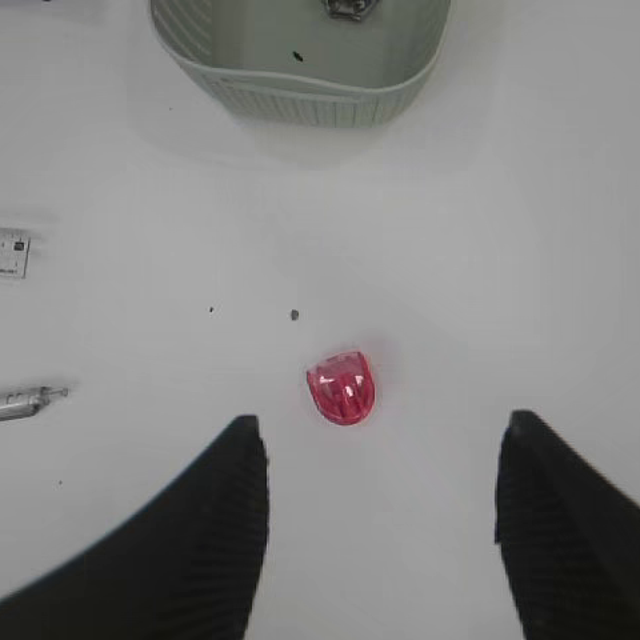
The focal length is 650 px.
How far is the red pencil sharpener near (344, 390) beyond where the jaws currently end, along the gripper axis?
about 0.224 m
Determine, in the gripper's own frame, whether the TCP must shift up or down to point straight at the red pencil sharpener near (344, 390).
down
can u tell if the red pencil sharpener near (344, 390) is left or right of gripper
left
